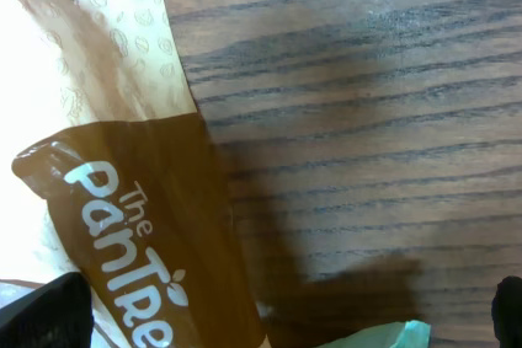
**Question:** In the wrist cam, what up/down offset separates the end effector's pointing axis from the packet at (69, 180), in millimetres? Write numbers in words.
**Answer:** twenty-eight millimetres up

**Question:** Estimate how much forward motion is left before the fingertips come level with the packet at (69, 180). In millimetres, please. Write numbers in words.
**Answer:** six millimetres

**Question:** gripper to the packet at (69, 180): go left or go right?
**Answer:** left

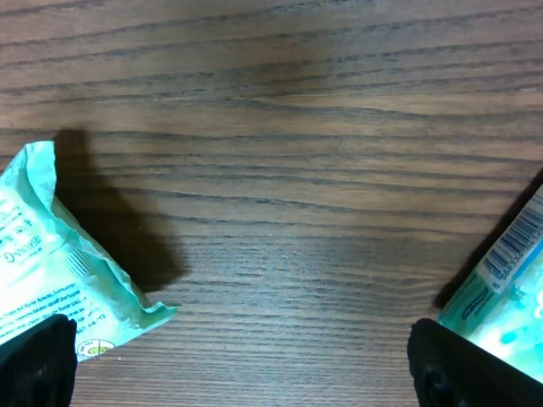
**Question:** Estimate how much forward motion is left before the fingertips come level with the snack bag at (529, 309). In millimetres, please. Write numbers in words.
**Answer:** twenty-three millimetres

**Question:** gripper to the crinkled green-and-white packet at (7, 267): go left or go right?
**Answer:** left

